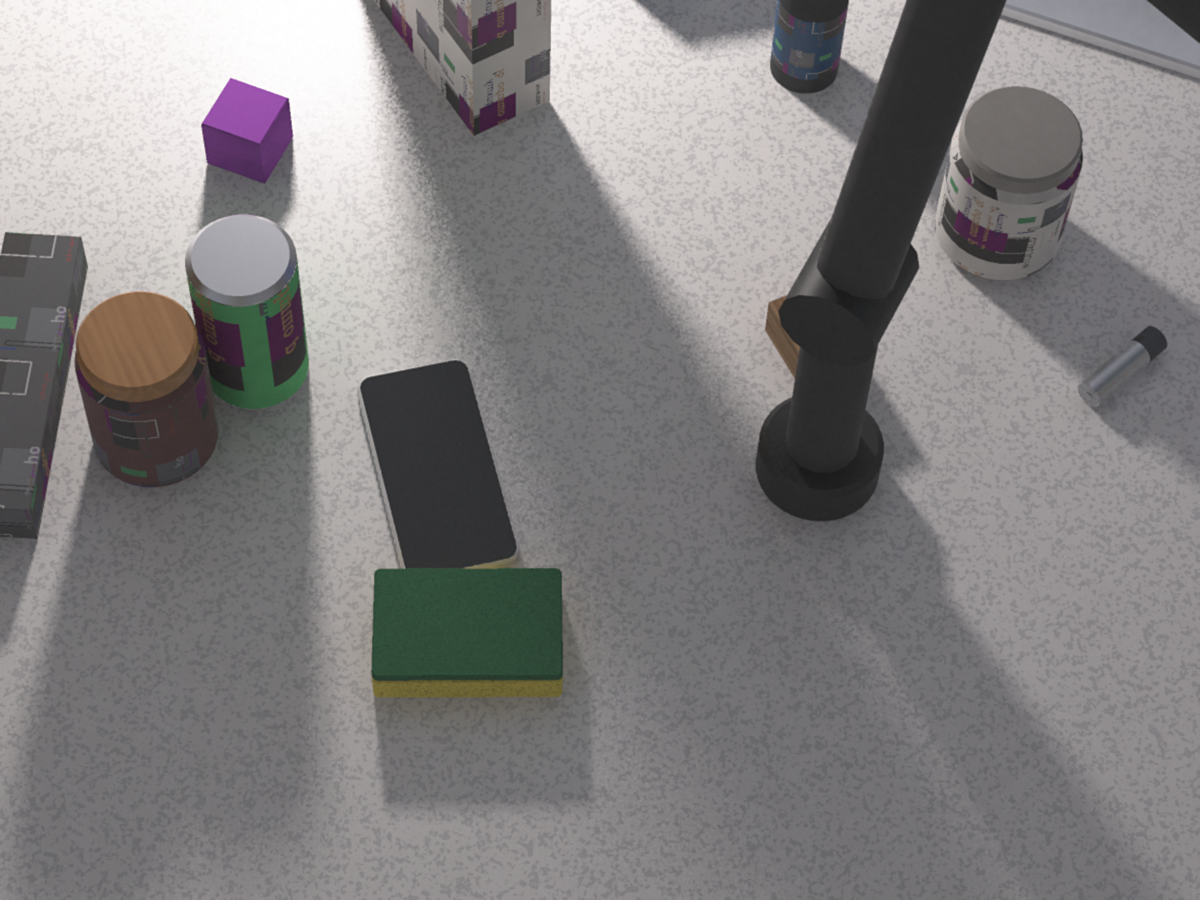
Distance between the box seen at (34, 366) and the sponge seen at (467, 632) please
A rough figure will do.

about 0.3 metres

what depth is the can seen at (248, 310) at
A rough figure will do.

about 1.6 metres

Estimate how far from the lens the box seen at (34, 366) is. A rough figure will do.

about 1.7 metres

